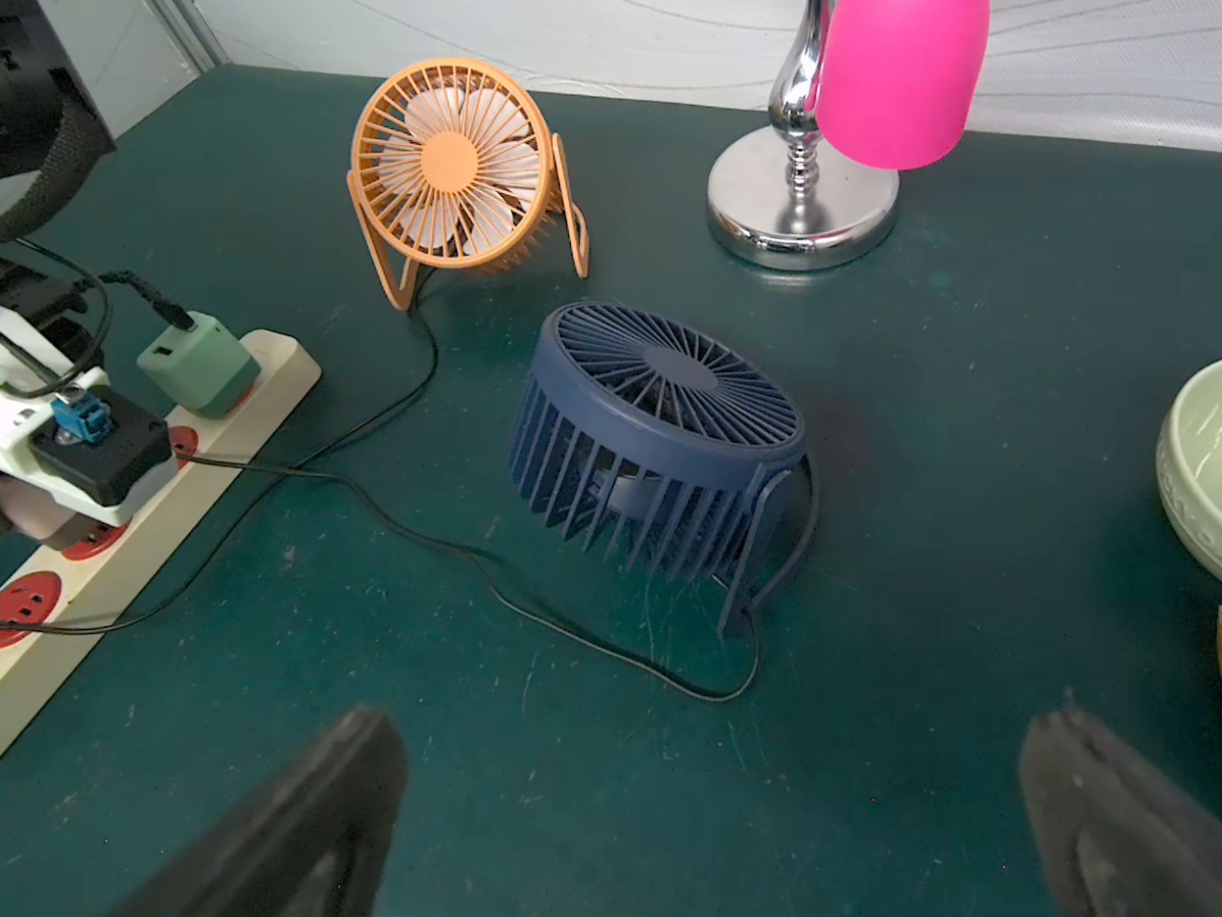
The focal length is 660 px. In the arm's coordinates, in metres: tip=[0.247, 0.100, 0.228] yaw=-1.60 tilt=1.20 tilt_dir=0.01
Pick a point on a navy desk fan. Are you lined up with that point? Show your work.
Navy desk fan: at (662, 444)
Going straight down, the gripper lands at: (751, 914)
Offset right in the picture ≈ -0.025 m
Offset up in the picture ≈ 0.121 m
Picture right, in the arm's axes = (cos(yaw), sin(yaw)) = (cos(-1.60), sin(-1.60)) = (-0.029, -1.000)
Picture up, in the arm's axes = (-sin(yaw), cos(yaw)) = (1.000, -0.029)
Move = offset right × picture right + offset up × picture up = -0.025 × (-0.029, -1.000) + 0.121 × (1.000, -0.029) = (0.122, 0.021) m
New position = tip + move = (0.247, 0.100) + (0.122, 0.021) = (0.369, 0.121) m
Length of the move = √(0.122² + 0.021²) = 0.124 m
Lined up (within 0.02 m)? 0.124 ≥ 0.02, so no
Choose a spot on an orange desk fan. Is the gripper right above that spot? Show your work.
Orange desk fan: at (459, 166)
Going straight down, the gripper lands at: (751, 914)
Offset right in the picture ≈ -0.172 m
Offset up in the picture ≈ 0.355 m
Picture right, in the arm's axes = (cos(yaw), sin(yaw)) = (cos(-1.60), sin(-1.60)) = (-0.029, -1.000)
Picture up, in the arm's axes = (-sin(yaw), cos(yaw)) = (1.000, -0.029)
Move = offset right × picture right + offset up × picture up = -0.172 × (-0.029, -1.000) + 0.355 × (1.000, -0.029) = (0.360, 0.162) m
New position = tip + move = (0.247, 0.100) + (0.360, 0.162) = (0.607, 0.262) m
Length of the move = √(0.360² + 0.162²) = 0.395 m
Lined up (within 0.02 m)? 0.395 ≥ 0.02, so no
